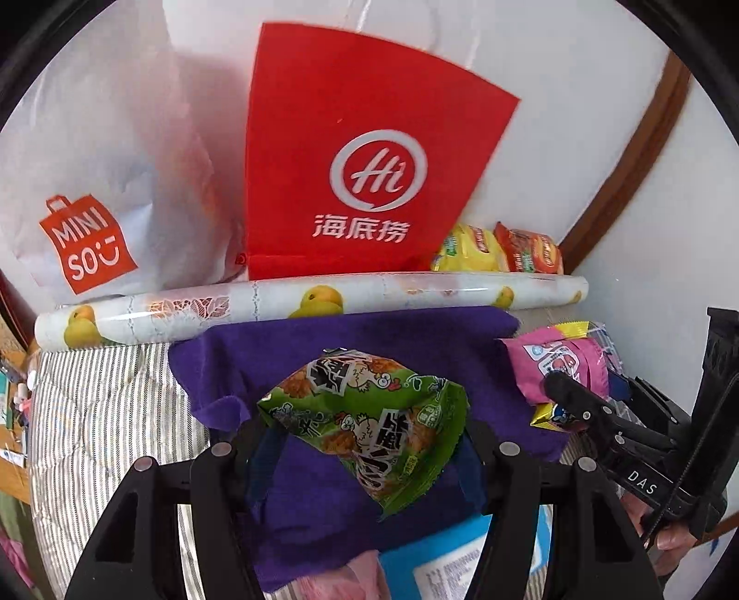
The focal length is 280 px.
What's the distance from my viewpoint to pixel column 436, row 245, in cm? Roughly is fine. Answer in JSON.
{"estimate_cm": 32}

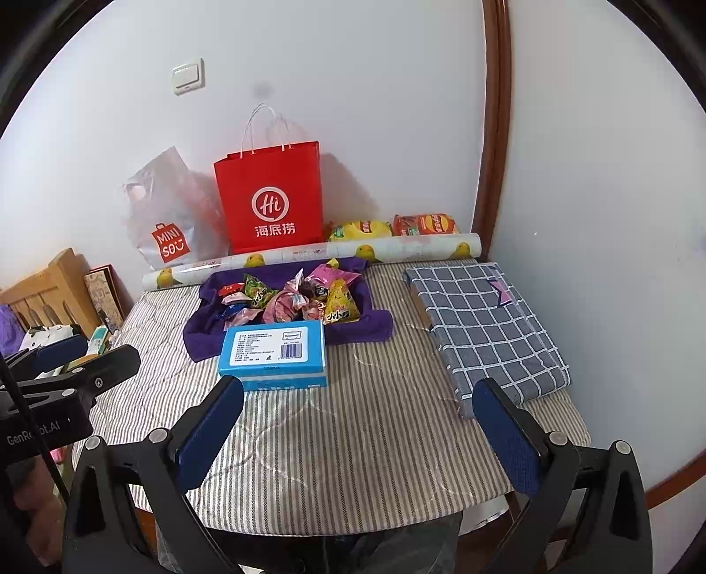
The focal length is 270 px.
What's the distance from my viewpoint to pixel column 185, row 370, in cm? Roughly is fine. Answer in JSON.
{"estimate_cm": 40}

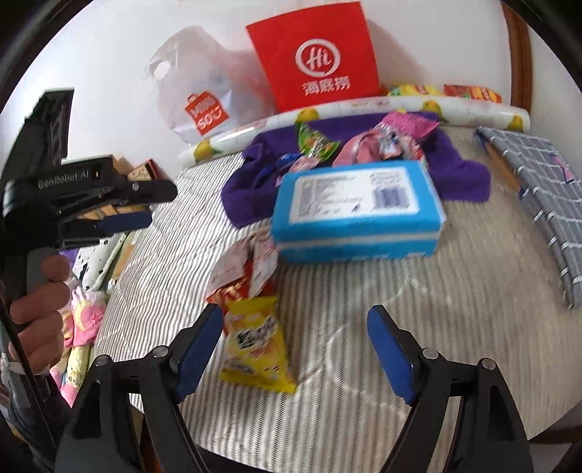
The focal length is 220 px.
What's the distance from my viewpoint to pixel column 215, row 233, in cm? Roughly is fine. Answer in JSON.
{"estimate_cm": 32}

